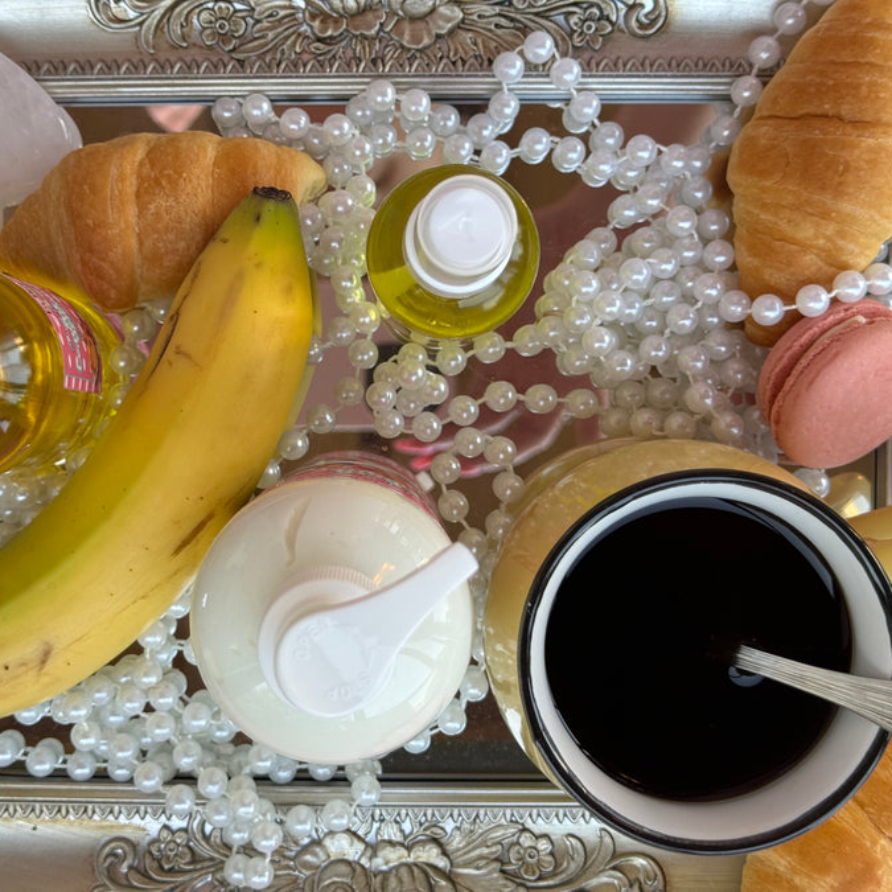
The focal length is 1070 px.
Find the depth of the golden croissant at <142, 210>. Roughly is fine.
29 cm
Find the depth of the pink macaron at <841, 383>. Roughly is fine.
29 cm
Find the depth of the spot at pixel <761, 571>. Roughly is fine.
26 cm
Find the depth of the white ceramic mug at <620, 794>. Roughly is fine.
24 cm
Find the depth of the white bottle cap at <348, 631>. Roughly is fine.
21 cm
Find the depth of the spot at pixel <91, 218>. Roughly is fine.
29 cm
